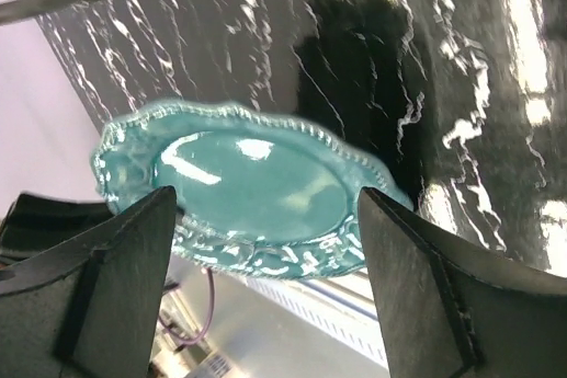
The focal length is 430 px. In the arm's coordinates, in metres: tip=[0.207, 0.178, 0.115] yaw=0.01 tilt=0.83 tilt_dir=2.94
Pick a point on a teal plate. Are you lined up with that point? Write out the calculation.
Teal plate: at (268, 184)
Where the gripper would land, going straight down: (429, 81)
Error right in the image ≈ -0.057 m
Error up in the image ≈ -0.076 m
Image right, in the arm's axes = (cos(yaw), sin(yaw)) = (cos(0.01), sin(0.01)) = (1.000, 0.010)
Image up, in the arm's axes = (-sin(yaw), cos(yaw)) = (-0.010, 1.000)
Move = error right * image right + error up * image up = -0.057 * (1.000, 0.010) + (-0.076) * (-0.010, 1.000) = (-0.056, -0.077) m
New position = tip + move = (0.207, 0.178) + (-0.056, -0.077) = (0.151, 0.101) m
Distance to move = sqrt((-0.056)^2 + (-0.077)^2) = 0.095 m
Lined up (within 0.02 m)? 0.095 >= 0.02, so no
